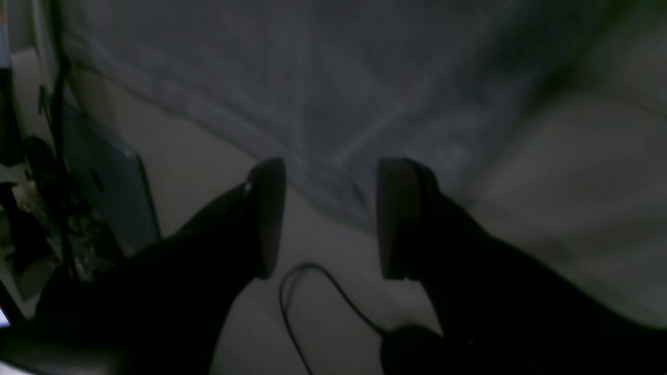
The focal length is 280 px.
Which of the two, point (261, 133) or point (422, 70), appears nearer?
point (422, 70)

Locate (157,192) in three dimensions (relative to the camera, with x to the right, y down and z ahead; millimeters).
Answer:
(-241, 3, 375)

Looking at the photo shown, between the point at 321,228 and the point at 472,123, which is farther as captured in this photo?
the point at 321,228

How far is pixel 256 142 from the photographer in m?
0.211

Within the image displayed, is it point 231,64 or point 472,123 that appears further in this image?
point 231,64

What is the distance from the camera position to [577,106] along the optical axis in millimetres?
97

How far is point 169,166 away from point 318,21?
0.857 feet

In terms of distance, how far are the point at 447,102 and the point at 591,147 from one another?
53 mm

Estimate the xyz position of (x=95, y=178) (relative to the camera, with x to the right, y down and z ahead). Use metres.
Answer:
(-0.407, -0.019, 0.467)

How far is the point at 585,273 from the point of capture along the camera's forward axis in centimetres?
11.5

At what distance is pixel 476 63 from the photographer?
11.0 centimetres

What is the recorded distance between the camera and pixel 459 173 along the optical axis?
0.131 m

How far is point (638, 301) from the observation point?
108 mm

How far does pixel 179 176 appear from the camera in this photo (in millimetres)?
314

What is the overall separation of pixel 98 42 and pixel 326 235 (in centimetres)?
33.4

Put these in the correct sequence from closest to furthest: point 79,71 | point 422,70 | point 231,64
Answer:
1. point 422,70
2. point 231,64
3. point 79,71

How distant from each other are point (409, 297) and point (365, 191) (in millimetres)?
74

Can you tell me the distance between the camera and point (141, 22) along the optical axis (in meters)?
0.239

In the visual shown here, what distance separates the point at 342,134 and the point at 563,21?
10.4 cm

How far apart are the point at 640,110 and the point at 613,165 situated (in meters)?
0.019

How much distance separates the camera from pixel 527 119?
0.350 feet

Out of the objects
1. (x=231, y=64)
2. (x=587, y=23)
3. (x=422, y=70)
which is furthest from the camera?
(x=231, y=64)

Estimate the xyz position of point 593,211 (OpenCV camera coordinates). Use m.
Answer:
(0.096, 0.008, 0.106)
